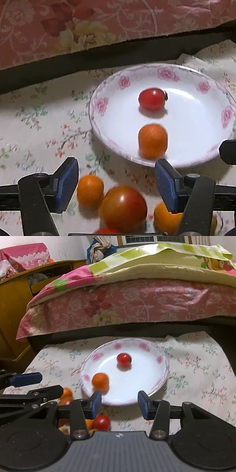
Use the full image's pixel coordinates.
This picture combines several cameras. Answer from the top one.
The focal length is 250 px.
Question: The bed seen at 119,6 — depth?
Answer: roughly 0.363 metres

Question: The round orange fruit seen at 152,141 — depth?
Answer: roughly 0.252 metres

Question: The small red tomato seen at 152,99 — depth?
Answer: roughly 0.318 metres

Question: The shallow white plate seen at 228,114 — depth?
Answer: roughly 0.291 metres

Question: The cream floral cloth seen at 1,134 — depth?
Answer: roughly 0.311 metres

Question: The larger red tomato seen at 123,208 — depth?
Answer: roughly 0.199 metres

